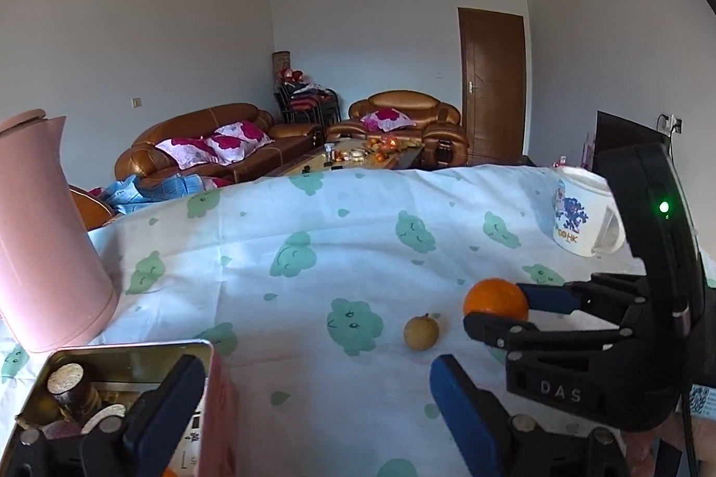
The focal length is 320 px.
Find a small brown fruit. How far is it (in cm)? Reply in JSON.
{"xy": [421, 331], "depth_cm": 21.4}
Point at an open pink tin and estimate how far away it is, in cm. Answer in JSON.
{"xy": [220, 462], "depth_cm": 13.7}
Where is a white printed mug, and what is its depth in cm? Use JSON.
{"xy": [579, 216], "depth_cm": 28.2}
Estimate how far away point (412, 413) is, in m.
0.178
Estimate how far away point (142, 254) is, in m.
0.344
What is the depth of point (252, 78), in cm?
350.2
